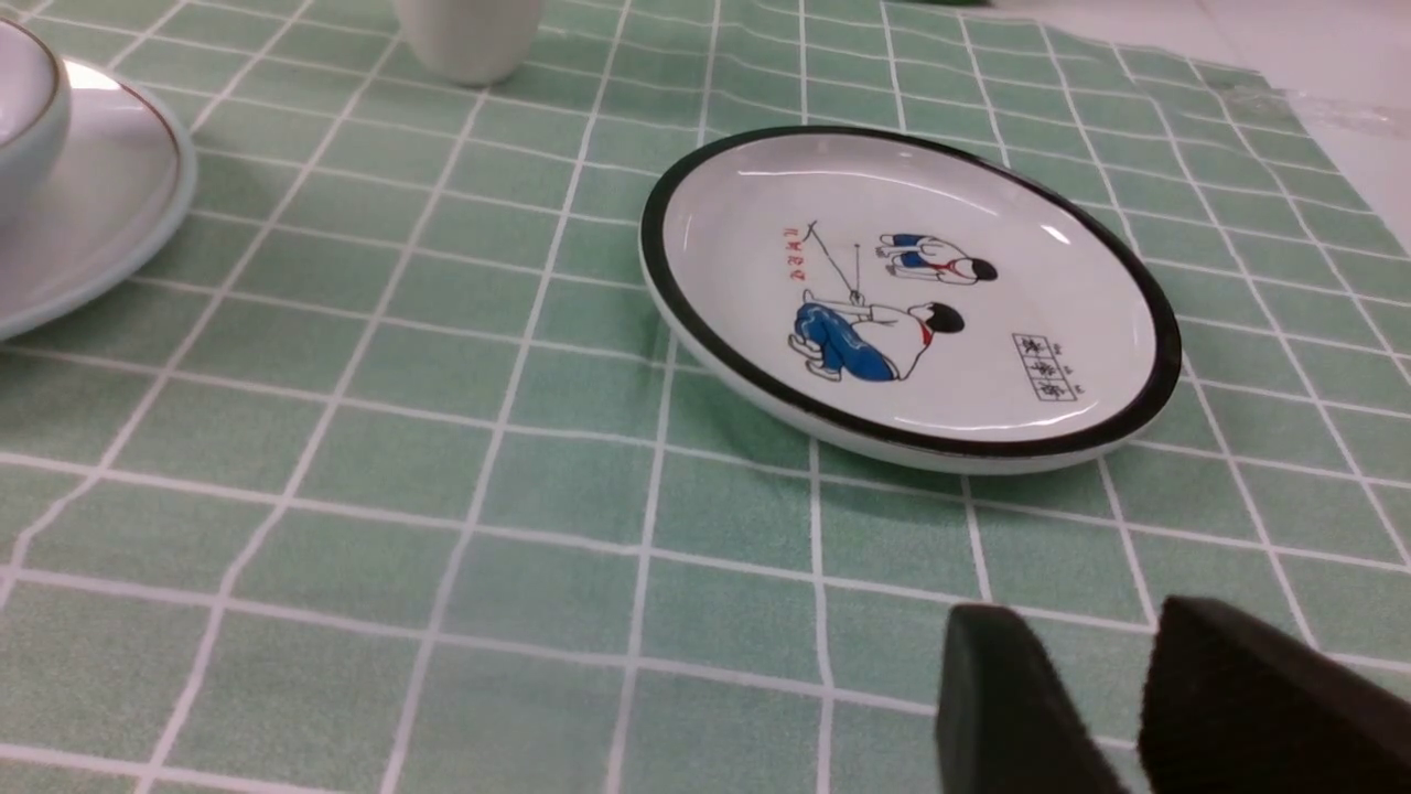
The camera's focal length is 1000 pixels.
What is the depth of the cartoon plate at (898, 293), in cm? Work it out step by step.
Physical size ≈ 19.4 cm
Edges: (642, 216), (1174, 386)
Size in the image = √((1174 - 642)² + (386 - 216)²) = 559 px
Distance from the camera = focal length · physical size / size in the image = 1000 · 19.4 / 559 = 34.7 cm
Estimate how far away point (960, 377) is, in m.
0.35
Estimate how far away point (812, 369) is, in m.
0.34
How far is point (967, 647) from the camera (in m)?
0.10
